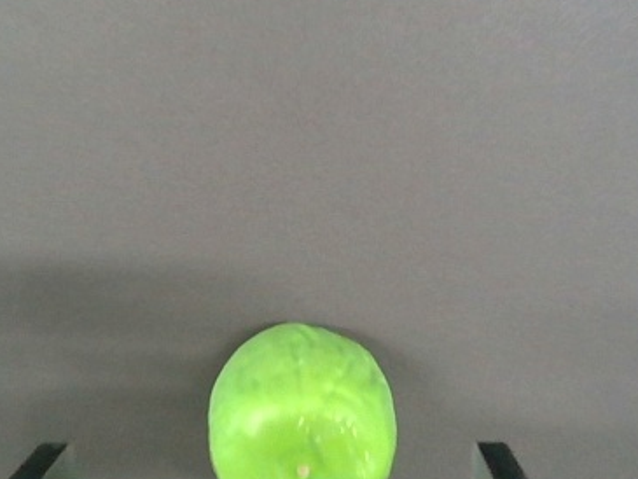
Give me the range from the camera to the spot at x=341, y=128. In m, please. -> Depth: 0.278 meters.
If I'm looking through this camera, how far away is the spot at x=69, y=245 (m)? -> That's 0.287 meters.
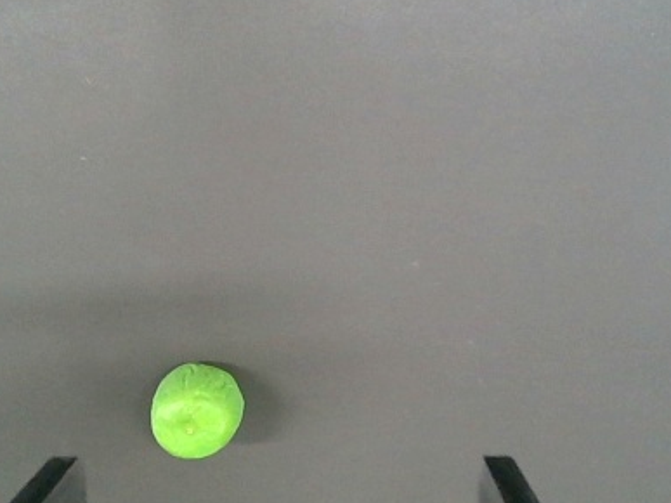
Give me the range from the camera to the spot at x=418, y=261. In m, please. -> Depth: 0.574 meters.
If I'm looking through this camera, how far away is the spot at x=306, y=335 (m)? -> That's 0.588 meters.
